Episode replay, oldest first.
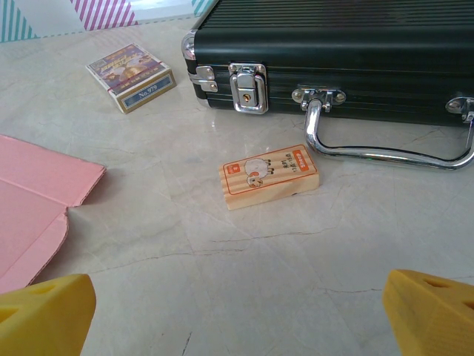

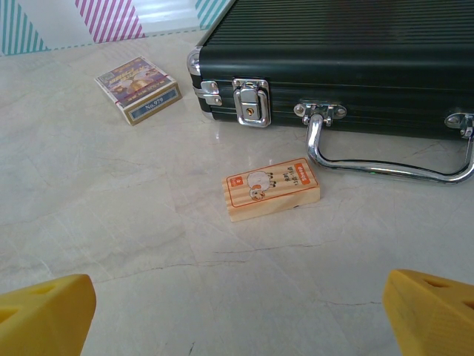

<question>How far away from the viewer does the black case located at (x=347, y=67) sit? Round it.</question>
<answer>Approximately 18 cm</answer>
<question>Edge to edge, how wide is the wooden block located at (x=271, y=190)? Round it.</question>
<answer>Approximately 3 cm</answer>
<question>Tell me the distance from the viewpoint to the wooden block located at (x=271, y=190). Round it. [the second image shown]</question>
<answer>Approximately 19 cm</answer>
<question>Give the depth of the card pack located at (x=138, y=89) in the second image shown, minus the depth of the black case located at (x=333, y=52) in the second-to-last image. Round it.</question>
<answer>11 cm</answer>
